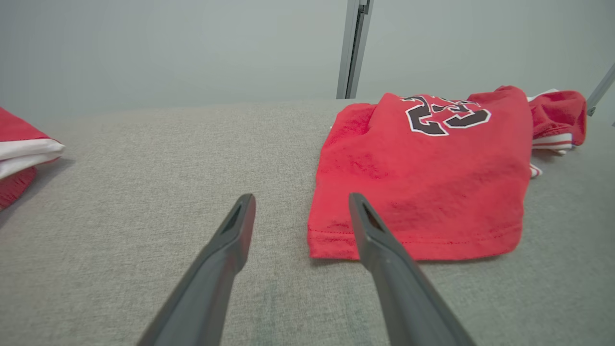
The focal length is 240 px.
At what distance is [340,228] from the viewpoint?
0.530 ft

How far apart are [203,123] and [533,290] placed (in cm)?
36.3

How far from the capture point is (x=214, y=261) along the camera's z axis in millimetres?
70

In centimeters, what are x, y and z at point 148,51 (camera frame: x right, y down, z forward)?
(-34.5, -25.1, 50.9)

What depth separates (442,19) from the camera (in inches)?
23.81

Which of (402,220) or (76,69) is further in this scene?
(76,69)

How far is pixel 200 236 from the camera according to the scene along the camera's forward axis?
0.557 feet

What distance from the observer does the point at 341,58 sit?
618mm

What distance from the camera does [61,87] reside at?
0.509m

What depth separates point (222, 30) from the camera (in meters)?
0.518

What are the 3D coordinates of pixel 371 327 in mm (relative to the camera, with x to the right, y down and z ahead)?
(38, 93, 132)

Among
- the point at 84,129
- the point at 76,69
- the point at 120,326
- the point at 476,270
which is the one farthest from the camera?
the point at 76,69

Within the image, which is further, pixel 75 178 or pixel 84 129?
pixel 84 129

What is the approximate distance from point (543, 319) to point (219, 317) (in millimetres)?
200

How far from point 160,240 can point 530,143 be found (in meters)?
0.323

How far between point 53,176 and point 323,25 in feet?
1.849

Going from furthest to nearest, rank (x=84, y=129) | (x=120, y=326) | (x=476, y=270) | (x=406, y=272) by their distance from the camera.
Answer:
(x=84, y=129) → (x=476, y=270) → (x=120, y=326) → (x=406, y=272)

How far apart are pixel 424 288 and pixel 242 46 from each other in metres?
0.602

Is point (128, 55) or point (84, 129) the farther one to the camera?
point (128, 55)

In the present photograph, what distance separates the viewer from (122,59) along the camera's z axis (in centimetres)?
50.6

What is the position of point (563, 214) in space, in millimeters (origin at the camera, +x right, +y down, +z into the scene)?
(243, 46, 207)

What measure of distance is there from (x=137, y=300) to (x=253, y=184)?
0.370 ft

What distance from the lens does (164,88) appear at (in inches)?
22.13
